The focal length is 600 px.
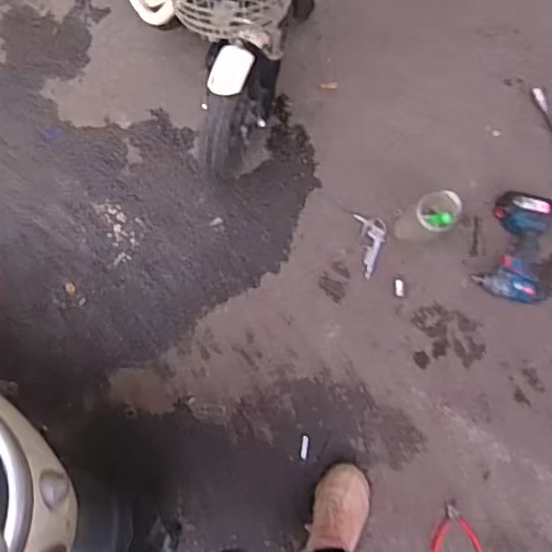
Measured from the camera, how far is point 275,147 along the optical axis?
59.49 inches

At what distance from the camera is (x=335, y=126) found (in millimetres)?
1562

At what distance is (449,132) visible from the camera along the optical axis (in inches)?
63.39

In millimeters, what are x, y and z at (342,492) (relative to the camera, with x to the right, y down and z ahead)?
(135, 464, 1342)

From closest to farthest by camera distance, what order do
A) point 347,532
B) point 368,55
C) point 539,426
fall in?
1. point 347,532
2. point 539,426
3. point 368,55

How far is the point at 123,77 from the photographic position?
4.945ft

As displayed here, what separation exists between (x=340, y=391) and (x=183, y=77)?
2.872 feet

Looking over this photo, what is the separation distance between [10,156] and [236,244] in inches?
24.39

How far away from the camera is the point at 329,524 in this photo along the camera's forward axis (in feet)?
4.299

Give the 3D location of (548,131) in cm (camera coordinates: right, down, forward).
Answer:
(68.9, -37.5, 159.4)

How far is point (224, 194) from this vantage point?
4.875 feet

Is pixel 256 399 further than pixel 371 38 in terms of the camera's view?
No

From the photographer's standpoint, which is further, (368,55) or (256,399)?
(368,55)

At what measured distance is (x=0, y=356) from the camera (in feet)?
4.466

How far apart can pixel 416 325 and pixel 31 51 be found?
121.2 cm

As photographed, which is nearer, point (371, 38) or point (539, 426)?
point (539, 426)

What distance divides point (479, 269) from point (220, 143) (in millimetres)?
710

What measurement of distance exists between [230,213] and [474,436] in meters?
0.770

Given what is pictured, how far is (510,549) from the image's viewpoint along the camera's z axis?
4.645ft

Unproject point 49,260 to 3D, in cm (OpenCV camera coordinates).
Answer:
(-55.5, -3.8, 140.2)

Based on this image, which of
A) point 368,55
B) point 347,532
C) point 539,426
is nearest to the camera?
point 347,532

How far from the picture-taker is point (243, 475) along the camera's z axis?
54.27 inches

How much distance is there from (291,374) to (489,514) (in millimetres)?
528
